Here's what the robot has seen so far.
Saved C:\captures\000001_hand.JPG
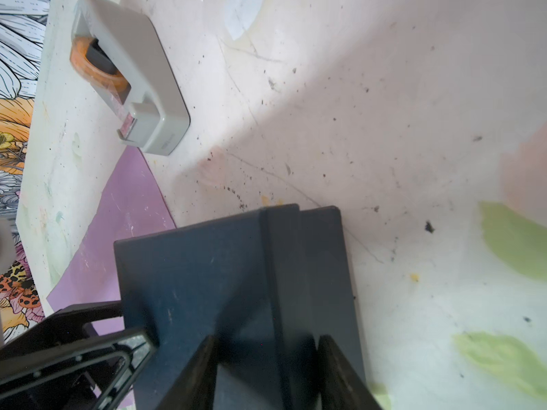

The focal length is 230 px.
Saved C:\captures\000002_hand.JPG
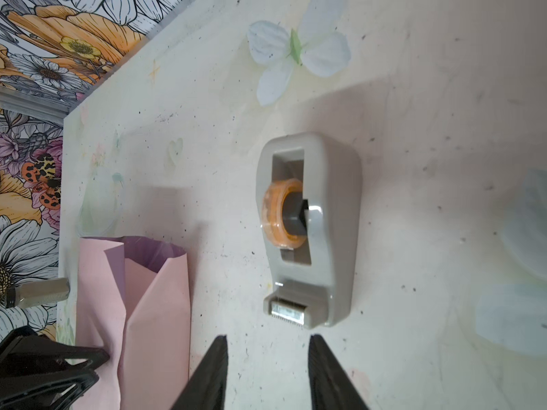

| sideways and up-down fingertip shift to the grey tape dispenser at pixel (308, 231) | right by 1.0in; up by 0.7in |
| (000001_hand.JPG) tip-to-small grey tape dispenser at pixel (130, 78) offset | left by 4.2in; up by 3.9in; forward by 5.9in |
